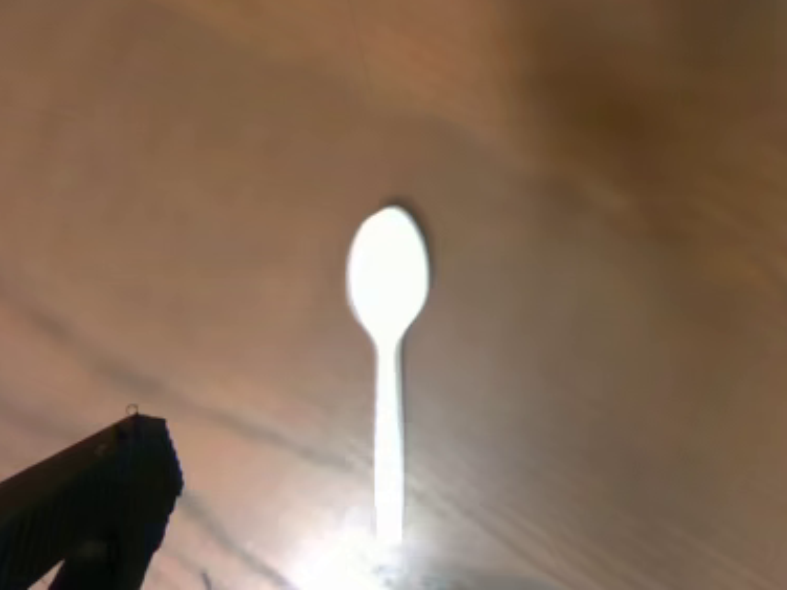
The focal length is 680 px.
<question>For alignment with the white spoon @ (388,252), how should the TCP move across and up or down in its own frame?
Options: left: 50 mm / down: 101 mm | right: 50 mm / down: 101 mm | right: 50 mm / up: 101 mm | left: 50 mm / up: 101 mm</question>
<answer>left: 50 mm / down: 101 mm</answer>
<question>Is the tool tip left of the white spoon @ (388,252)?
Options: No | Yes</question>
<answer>No</answer>
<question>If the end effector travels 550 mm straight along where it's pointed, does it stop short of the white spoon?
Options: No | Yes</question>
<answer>No</answer>
